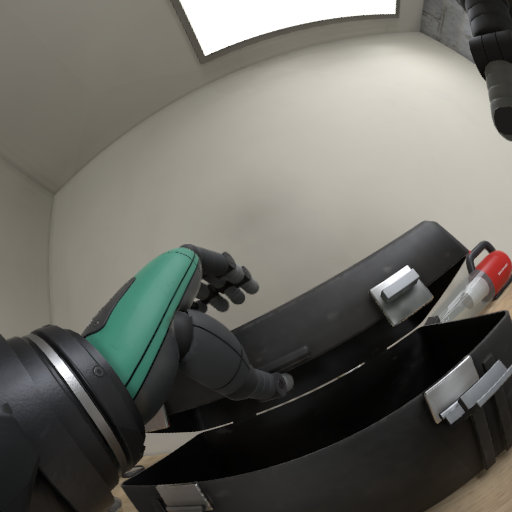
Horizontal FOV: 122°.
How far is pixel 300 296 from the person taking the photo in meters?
0.19

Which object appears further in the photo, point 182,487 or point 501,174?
point 501,174

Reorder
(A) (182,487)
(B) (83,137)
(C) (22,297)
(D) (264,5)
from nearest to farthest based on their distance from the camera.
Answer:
(A) (182,487) → (C) (22,297) → (D) (264,5) → (B) (83,137)

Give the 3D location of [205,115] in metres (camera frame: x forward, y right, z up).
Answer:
(1.101, -0.266, 0.741)

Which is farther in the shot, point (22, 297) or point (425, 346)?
point (22, 297)

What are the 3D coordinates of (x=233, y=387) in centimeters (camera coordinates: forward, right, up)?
(10.3, -1.1, -6.3)

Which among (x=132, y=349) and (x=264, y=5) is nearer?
(x=132, y=349)

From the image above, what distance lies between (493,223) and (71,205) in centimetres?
215.0

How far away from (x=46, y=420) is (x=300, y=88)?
4.505 ft

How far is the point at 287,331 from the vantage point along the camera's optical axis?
172 mm

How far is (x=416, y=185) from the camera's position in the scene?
28.41 inches

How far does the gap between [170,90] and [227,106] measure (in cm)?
44.1

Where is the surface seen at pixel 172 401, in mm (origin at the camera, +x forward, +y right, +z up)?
(166, -69, -120)

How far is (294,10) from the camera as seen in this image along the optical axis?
906 millimetres

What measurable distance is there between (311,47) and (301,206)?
4.417 ft

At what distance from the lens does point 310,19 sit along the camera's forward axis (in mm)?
984

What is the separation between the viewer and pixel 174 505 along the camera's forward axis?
0.375 feet

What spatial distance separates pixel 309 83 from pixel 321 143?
1.611ft

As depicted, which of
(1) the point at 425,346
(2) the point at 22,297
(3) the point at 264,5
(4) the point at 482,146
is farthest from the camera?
(3) the point at 264,5

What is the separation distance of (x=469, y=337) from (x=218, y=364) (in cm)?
26.7

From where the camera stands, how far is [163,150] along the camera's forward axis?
107.8cm

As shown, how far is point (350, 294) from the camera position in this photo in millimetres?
170

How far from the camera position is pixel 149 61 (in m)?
0.93
